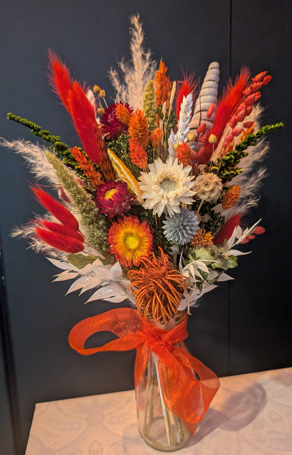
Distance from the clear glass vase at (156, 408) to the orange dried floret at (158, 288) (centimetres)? 19.5
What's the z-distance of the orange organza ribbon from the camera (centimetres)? 52.4
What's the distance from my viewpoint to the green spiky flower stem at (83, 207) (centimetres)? 47.3
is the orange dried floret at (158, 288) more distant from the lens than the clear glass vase No
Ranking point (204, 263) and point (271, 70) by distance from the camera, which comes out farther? point (271, 70)
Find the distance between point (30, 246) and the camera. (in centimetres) 61.1
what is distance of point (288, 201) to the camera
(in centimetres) 69.8
